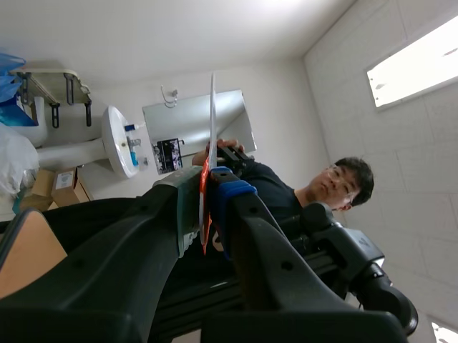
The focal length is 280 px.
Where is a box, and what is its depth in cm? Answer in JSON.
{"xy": [69, 191], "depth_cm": 191.8}
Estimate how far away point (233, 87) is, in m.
2.394
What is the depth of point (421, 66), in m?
1.426
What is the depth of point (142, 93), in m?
2.302
